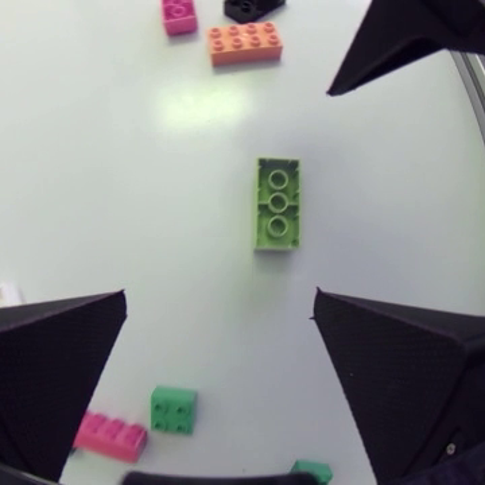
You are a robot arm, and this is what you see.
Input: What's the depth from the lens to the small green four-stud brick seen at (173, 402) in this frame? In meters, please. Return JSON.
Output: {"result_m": 0.187}
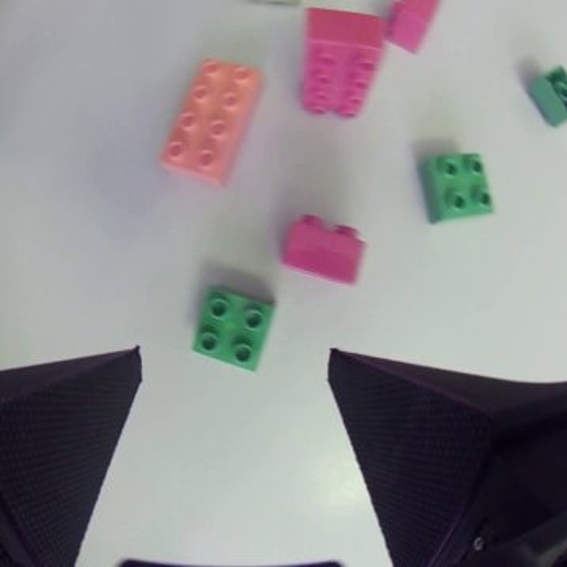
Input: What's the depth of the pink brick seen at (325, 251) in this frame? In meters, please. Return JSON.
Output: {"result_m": 0.142}
